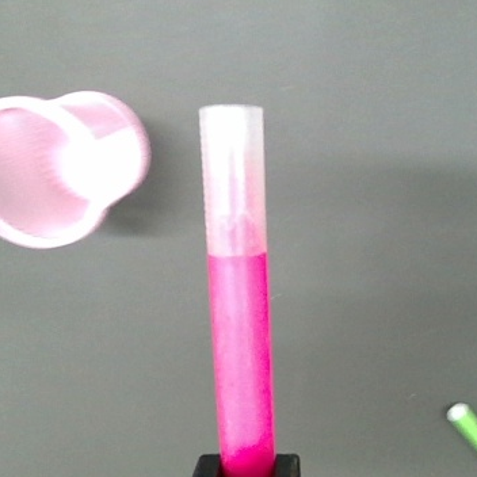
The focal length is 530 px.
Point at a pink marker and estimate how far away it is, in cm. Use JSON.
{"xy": [232, 128], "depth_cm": 12.5}
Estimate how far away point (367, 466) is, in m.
0.520
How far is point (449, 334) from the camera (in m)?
0.451
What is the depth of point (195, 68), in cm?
37.2
